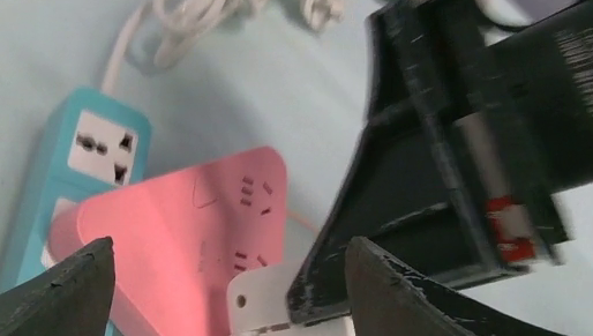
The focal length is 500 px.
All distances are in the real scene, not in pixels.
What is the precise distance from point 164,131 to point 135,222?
11.3cm

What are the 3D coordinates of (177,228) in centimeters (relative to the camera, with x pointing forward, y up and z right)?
(22.6, -2.8, -5.6)

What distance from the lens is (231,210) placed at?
255mm

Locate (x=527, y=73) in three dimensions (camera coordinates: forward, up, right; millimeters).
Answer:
(166, 29, 72)

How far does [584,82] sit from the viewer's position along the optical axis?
0.160 meters

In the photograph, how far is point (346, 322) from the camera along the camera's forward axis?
191mm

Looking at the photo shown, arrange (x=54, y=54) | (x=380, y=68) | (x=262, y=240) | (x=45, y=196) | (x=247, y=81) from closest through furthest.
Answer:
(x=380, y=68) → (x=45, y=196) → (x=262, y=240) → (x=54, y=54) → (x=247, y=81)

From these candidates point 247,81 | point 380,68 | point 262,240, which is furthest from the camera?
point 247,81

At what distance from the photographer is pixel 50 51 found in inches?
12.03

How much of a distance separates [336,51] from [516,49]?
24.9 centimetres

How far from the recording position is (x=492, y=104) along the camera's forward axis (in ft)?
0.523

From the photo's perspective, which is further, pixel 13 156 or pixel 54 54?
pixel 54 54

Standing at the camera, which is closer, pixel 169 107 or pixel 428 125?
pixel 428 125

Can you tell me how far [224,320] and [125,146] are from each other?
0.349ft

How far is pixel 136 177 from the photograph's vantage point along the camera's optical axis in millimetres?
261

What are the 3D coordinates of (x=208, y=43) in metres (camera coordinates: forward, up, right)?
(0.361, 0.091, -0.065)

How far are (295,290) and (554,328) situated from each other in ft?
0.845

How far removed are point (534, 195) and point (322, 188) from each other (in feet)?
0.651

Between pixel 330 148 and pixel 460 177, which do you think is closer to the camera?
pixel 460 177

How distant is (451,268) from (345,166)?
0.200 metres

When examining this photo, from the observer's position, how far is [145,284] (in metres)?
0.206

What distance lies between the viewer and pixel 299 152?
34.9 centimetres

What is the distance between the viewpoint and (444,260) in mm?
166
